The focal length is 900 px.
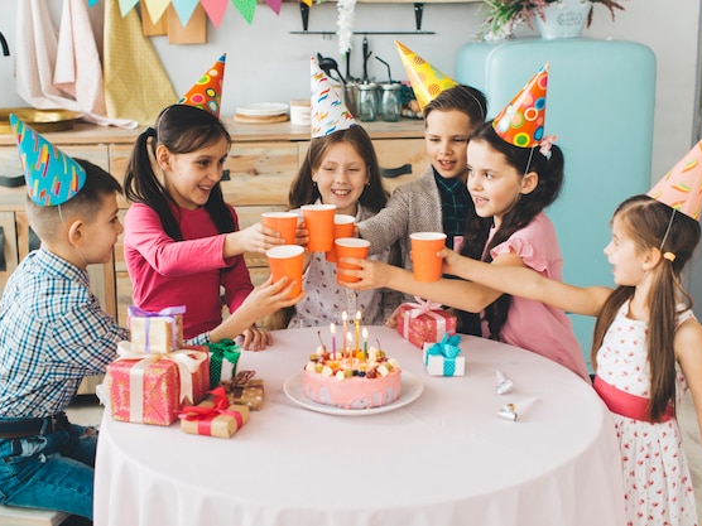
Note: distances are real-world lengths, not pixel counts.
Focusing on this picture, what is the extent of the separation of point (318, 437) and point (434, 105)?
1.22 meters

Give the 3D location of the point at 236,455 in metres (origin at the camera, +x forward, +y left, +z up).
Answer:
(1.52, 0.19, -0.32)

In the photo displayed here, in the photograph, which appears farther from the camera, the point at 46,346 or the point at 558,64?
the point at 558,64

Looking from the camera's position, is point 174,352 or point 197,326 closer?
point 174,352

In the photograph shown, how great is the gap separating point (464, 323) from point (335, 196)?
0.53 metres

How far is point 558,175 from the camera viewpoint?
2.24m

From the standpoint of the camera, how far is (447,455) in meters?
1.52

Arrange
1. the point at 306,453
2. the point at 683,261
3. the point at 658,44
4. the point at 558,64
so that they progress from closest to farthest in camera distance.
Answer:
the point at 306,453, the point at 683,261, the point at 558,64, the point at 658,44

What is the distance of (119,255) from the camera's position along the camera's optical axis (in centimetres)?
364

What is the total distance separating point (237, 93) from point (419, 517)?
311 centimetres

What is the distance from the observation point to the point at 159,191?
2.41m

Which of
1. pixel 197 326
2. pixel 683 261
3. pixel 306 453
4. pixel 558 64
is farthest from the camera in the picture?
pixel 558 64

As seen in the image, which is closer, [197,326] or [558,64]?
[197,326]

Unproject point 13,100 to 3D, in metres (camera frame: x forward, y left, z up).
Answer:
(4.06, 1.51, 0.73)

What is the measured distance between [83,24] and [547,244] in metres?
2.55

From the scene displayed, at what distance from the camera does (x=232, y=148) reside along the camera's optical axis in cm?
363

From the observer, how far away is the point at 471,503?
1385 millimetres

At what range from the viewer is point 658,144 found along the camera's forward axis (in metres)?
4.41

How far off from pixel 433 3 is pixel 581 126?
0.96 metres

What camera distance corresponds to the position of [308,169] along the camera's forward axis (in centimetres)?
263

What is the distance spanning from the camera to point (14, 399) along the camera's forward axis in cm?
200

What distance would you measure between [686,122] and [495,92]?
1.37 meters

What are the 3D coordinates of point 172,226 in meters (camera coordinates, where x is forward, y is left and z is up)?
(2.38, 0.47, 0.10)
